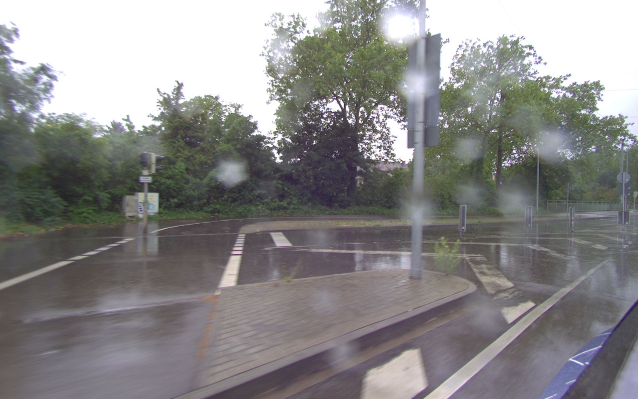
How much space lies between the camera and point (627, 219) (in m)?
18.5

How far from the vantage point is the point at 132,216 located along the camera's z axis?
1735 cm

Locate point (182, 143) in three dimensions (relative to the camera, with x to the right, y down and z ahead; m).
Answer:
(-8.95, -3.42, 22.39)

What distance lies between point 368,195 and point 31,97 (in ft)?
64.5

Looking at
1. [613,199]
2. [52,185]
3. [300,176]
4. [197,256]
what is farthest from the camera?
[613,199]

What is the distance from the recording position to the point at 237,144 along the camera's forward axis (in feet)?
69.4

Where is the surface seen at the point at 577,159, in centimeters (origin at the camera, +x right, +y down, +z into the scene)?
(2963, -388, 3718)

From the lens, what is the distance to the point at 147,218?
17721 millimetres

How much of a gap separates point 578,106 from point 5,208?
4230 cm

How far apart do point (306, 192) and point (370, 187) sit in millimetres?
5172

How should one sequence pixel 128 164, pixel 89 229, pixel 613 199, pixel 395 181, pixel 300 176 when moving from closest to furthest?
pixel 89 229 < pixel 128 164 < pixel 300 176 < pixel 395 181 < pixel 613 199

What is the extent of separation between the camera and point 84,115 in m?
15.2

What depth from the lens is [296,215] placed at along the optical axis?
67.1 feet

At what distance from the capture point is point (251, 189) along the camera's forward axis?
21.7m

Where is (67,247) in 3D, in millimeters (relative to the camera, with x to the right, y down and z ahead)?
(-11414, 2291, 15222)

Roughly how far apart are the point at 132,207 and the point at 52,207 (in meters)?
4.08

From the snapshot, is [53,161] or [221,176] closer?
[53,161]

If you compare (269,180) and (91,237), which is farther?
(269,180)

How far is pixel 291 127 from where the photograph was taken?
22047 mm

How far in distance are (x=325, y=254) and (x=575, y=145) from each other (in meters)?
29.4

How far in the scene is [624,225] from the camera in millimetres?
20124

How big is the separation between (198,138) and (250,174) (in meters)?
4.15

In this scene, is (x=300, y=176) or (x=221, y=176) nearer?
(x=221, y=176)
